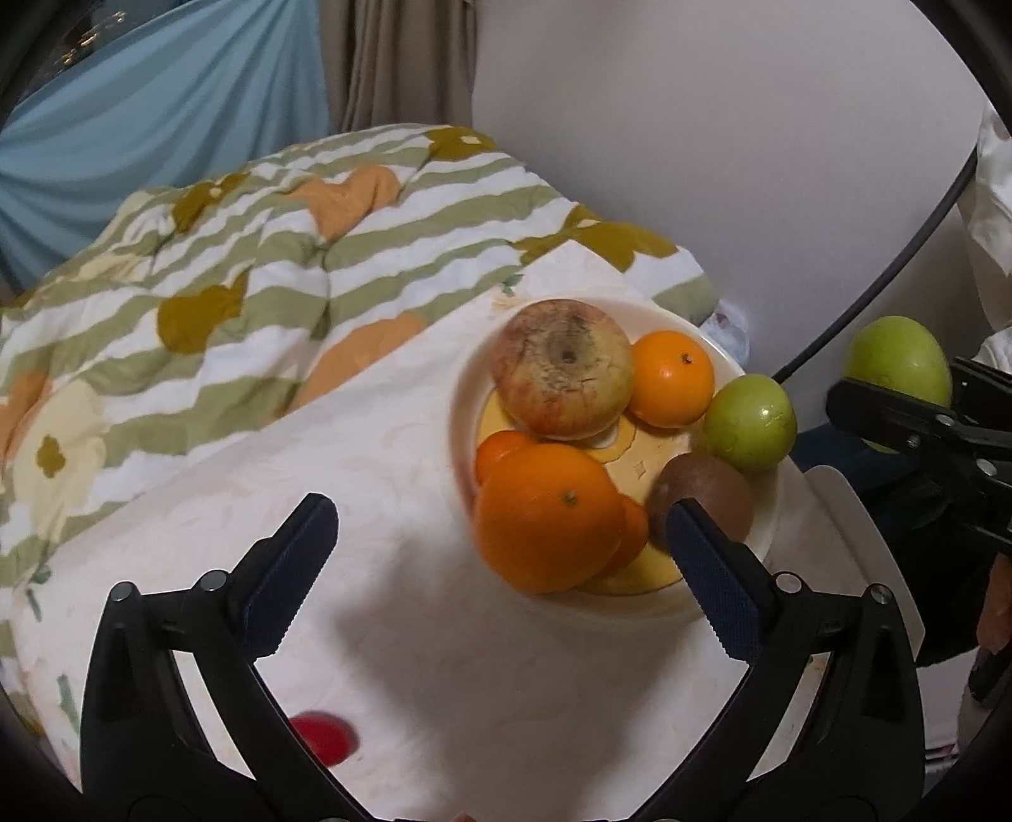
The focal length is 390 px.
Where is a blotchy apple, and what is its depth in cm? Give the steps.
Location: (563, 370)
Opposite edges: (546, 300), (581, 440)
Apparent size = sqrt((581 - 546)**2 + (440 - 300)**2) = 144 px
Actual size ~ 6.9 cm
Distance from the camera = focal length * actual size / apparent size = 390 * 6.9 / 144 = 18.7 cm
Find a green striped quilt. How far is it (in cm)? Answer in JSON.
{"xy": [265, 253], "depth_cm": 47.6}
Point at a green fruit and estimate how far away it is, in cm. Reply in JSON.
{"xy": [749, 423], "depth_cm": 16.8}
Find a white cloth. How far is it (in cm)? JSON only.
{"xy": [379, 481], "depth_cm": 19.6}
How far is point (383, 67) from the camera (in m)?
0.828
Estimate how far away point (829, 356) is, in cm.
52.8
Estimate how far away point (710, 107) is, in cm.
49.0
